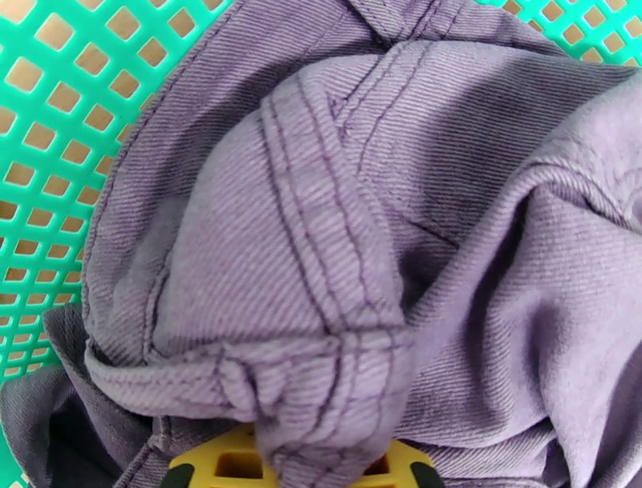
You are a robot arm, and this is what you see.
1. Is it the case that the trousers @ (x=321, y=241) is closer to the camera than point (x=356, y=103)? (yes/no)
yes
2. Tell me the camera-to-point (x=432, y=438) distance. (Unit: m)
Estimated at 0.079 meters.
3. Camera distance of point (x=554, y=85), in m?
I'd say 0.077 meters.
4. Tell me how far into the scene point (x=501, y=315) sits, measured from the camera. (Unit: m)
Point (x=501, y=315) sits about 0.069 meters away.
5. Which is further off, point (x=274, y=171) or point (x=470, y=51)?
Point (x=470, y=51).
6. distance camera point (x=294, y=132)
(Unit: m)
I'd estimate 0.067 meters.
